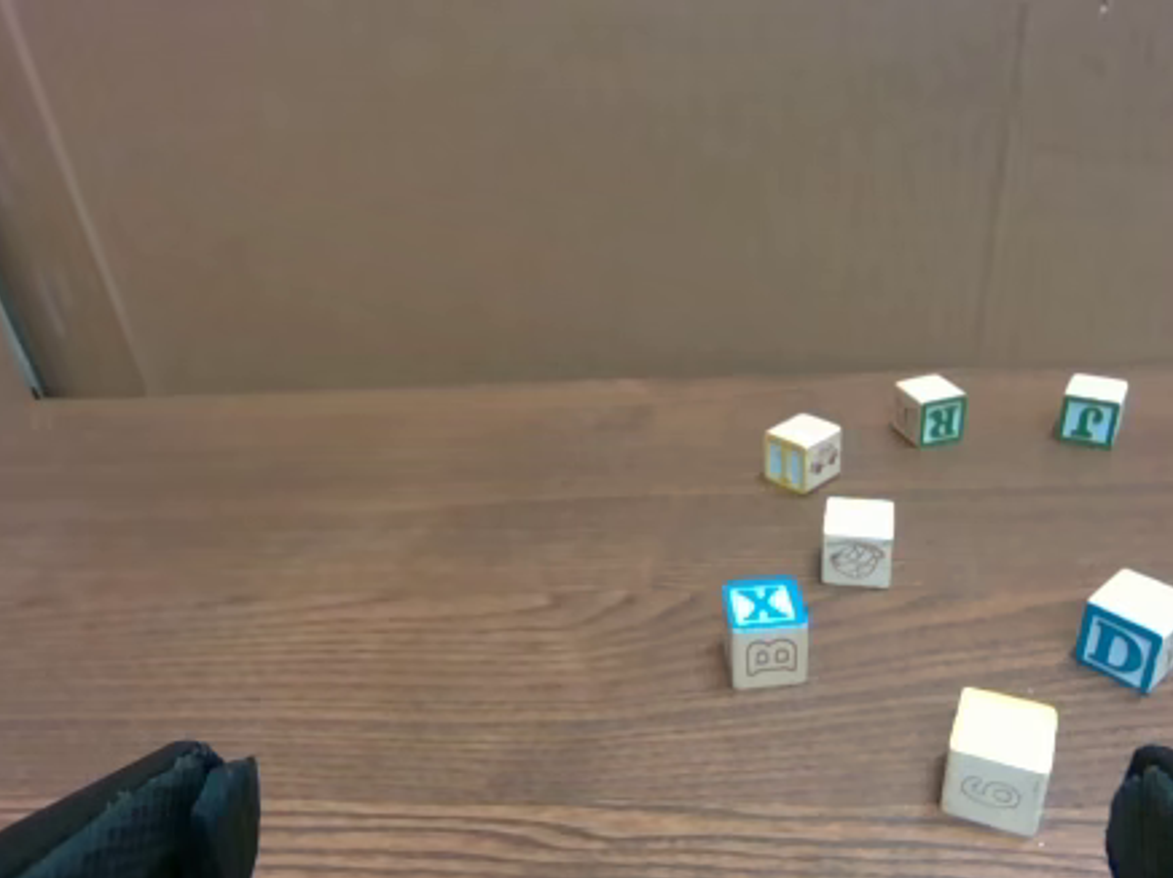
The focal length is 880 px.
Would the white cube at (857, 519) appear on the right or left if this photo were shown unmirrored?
right

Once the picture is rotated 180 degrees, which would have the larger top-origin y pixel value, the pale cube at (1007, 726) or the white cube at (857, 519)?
the white cube

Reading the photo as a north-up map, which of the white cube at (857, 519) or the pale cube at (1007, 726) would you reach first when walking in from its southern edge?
the pale cube

